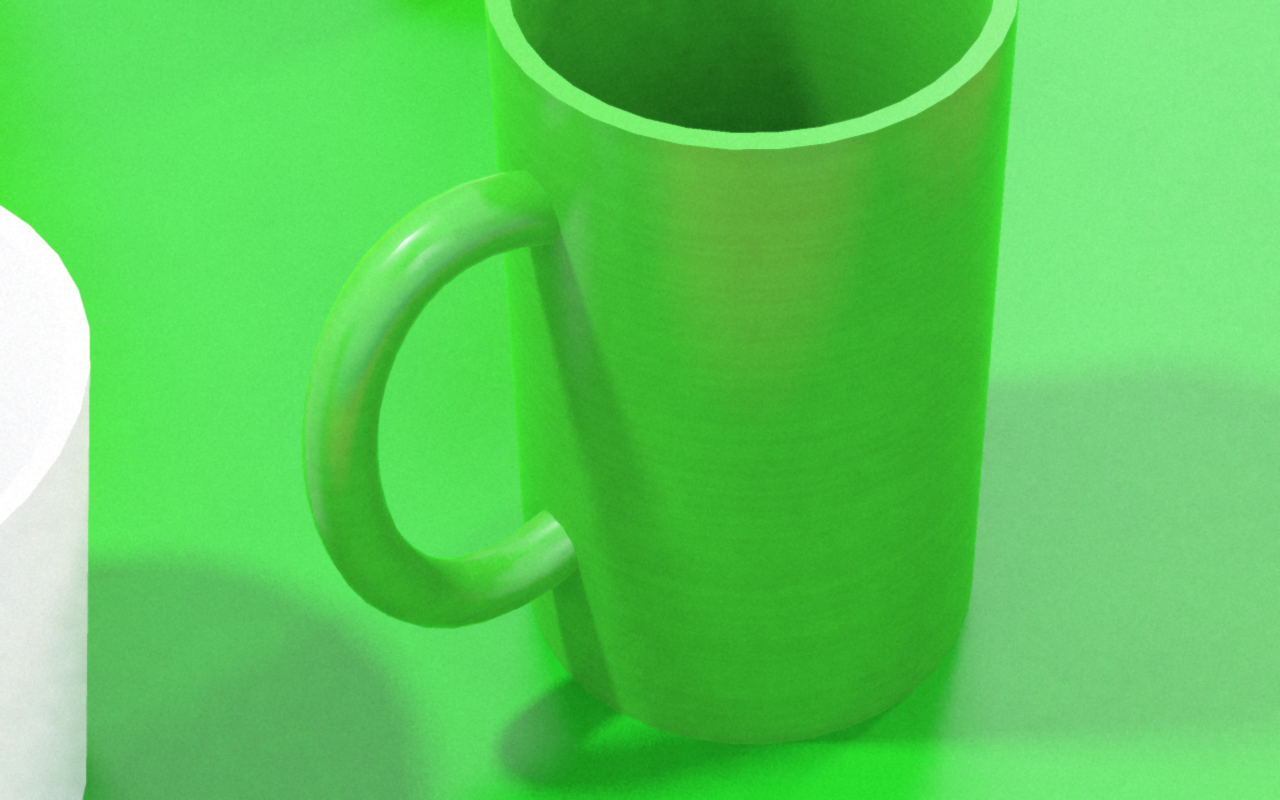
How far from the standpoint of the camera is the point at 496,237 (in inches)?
15.43

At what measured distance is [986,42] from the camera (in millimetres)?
387

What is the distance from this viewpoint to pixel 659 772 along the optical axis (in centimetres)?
45.2

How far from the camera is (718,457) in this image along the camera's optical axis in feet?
1.353

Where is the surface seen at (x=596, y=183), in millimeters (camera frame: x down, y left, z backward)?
(-27, 5, -386)

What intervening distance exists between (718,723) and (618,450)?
0.054 metres

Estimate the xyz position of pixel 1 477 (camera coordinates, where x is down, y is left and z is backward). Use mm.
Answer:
(11, 90, -441)

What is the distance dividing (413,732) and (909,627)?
74mm

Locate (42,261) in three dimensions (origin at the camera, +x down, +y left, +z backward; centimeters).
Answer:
(-1.8, 7.8, -40.8)

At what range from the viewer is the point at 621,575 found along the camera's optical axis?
0.437 metres

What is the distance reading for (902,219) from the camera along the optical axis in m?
0.389

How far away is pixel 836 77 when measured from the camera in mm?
446

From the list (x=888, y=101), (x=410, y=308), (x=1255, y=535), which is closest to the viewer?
(x=410, y=308)

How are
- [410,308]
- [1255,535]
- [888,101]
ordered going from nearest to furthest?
[410,308] < [888,101] < [1255,535]

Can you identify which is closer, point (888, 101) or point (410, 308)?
point (410, 308)

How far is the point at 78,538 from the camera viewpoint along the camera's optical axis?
0.405 metres

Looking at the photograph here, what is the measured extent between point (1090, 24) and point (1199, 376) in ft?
0.298

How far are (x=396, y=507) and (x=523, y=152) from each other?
0.107 metres

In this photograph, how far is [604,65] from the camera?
1.438 feet

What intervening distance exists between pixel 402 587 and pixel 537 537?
26mm

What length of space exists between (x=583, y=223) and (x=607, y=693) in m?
0.093

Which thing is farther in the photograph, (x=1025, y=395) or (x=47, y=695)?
(x=1025, y=395)

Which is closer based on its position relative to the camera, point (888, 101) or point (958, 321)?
point (958, 321)
